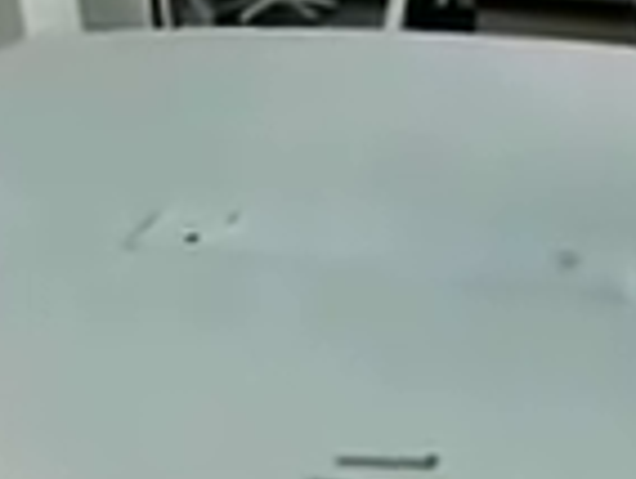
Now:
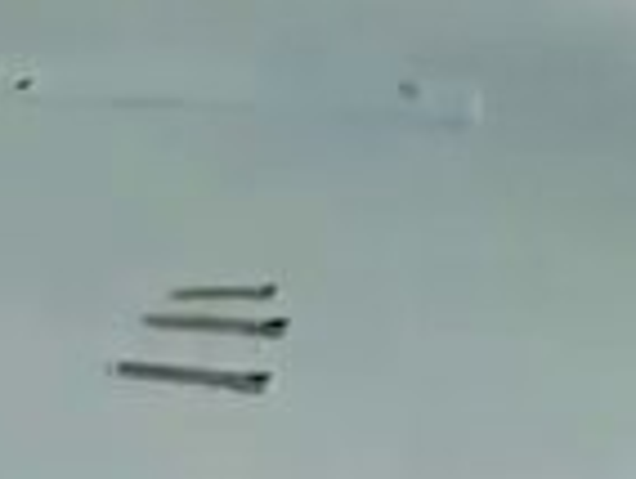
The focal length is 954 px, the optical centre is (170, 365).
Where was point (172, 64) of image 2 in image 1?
[336, 223]
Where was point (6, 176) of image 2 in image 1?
[175, 331]
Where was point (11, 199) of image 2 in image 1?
[180, 354]
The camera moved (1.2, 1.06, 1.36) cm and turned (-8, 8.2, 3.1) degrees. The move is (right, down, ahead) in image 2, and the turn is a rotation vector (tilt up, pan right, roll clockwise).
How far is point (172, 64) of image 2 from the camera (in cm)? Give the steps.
Same point in image 1: (336, 223)
Lens distortion: too large to triangulate
Depth ≈ 54.7 cm
